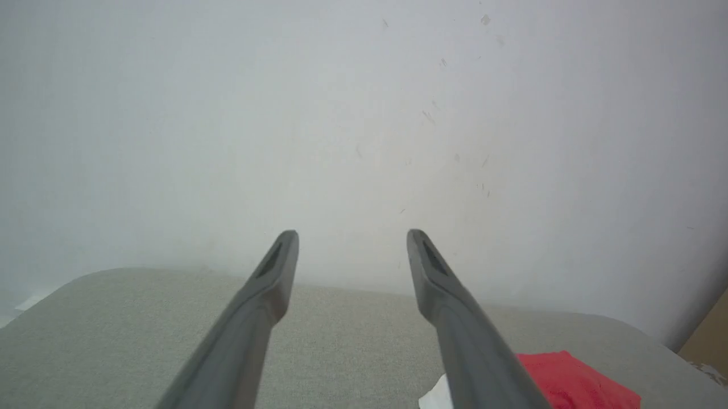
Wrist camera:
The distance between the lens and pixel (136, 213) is 0.540 m.
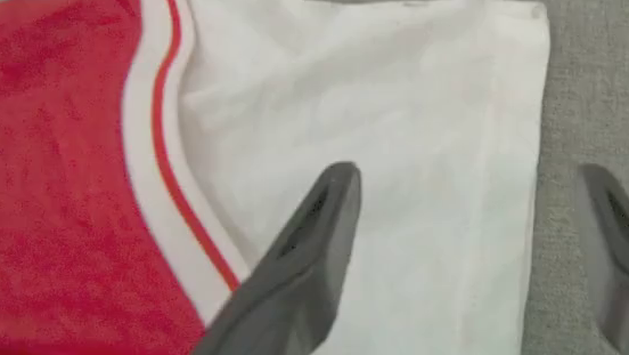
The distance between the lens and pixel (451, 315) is 0.163 m.
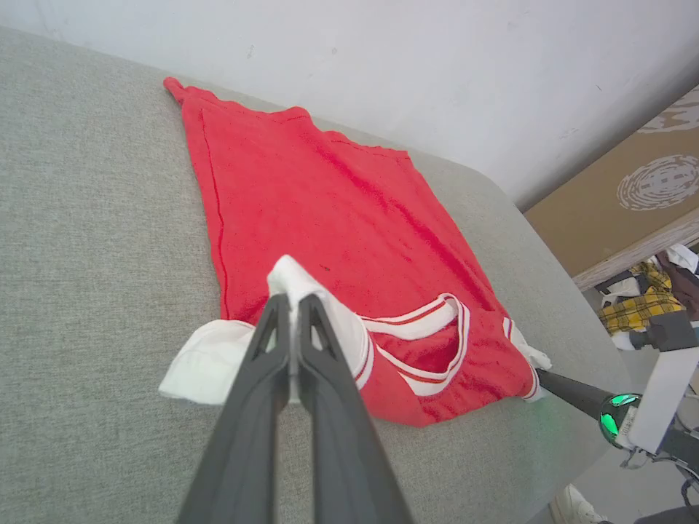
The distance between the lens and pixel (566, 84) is 0.818 m.
